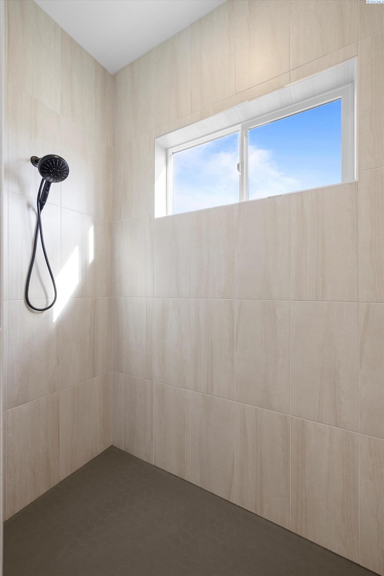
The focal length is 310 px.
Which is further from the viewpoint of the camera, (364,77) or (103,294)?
(103,294)

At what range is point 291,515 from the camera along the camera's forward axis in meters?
1.36

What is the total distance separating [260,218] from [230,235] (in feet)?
0.55

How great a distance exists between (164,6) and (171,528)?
2.52m

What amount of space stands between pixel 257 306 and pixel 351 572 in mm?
1077

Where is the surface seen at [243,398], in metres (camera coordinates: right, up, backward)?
(0.25, -0.54, -1.49)

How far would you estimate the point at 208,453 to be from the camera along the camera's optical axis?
1.61 metres

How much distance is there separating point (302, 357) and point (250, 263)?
0.48 meters

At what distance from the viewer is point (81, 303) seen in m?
1.82

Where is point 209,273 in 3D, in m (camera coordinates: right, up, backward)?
(0.09, 0.08, -1.60)

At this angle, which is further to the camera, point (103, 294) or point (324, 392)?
point (103, 294)

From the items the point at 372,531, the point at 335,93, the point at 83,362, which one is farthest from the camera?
the point at 83,362

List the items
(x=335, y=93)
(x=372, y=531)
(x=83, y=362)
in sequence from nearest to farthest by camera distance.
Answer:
(x=372, y=531) → (x=335, y=93) → (x=83, y=362)

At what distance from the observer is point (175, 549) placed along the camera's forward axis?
4.17 ft

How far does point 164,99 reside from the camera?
178 cm

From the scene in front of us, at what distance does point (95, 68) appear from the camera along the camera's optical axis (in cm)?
192

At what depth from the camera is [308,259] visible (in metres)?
1.32

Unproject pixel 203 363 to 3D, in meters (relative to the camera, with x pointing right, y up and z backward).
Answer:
(0.06, -0.40, -1.62)

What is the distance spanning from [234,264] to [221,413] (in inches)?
29.8

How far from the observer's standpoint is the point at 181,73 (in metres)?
1.72

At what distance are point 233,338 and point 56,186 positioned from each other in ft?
4.06

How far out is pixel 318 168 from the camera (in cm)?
146

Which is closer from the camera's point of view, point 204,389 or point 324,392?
point 324,392
